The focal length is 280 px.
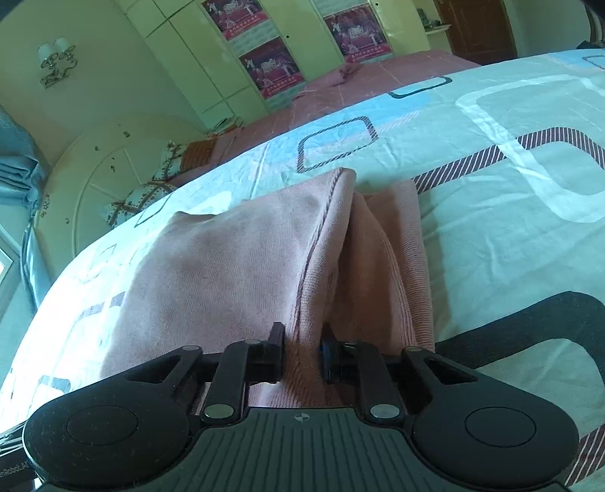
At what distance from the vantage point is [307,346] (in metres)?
0.12

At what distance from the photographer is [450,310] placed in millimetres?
146

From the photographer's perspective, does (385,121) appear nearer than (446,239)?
No

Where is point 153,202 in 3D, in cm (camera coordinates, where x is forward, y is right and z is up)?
(122.5, -71.8, 28.7)

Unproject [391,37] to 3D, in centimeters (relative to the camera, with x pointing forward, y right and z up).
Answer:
(161.4, 70.5, 175.4)

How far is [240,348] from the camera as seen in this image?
0.09 meters

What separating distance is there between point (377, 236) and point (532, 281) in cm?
10.1

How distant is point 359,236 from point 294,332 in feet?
0.22

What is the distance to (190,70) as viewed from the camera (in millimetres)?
1886

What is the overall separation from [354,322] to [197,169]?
5.377ft

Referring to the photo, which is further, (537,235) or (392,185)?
(392,185)

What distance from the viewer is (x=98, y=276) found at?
48.7 centimetres

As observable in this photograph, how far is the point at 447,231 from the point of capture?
0.585 ft

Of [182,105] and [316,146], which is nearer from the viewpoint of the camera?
[316,146]

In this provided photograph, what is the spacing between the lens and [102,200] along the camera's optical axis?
1.19 m

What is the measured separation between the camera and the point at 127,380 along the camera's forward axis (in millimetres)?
61

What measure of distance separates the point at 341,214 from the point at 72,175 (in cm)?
151.8

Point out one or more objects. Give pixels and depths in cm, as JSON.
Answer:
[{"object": "pink garment", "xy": [242, 265], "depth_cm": 18.3}, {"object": "sheet", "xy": [492, 159], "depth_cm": 19.2}]
